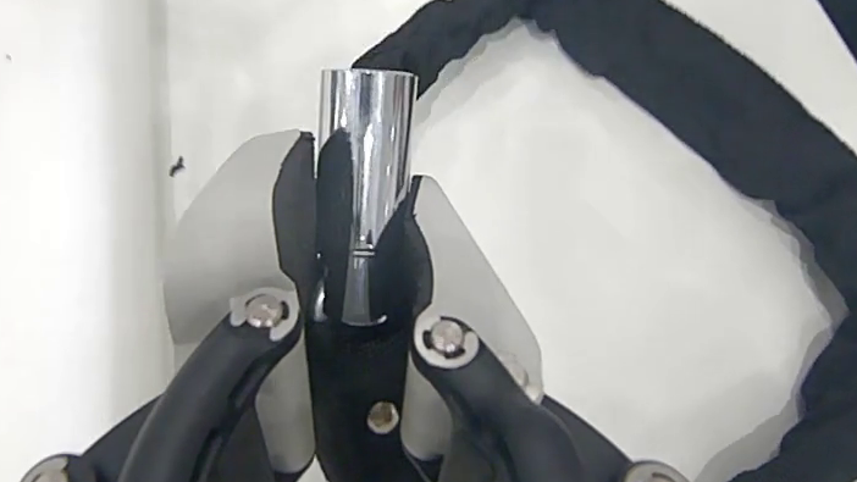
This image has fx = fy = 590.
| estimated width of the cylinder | 1.7 centimetres |
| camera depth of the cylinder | 11.7 centimetres |
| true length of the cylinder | 5.0 centimetres |
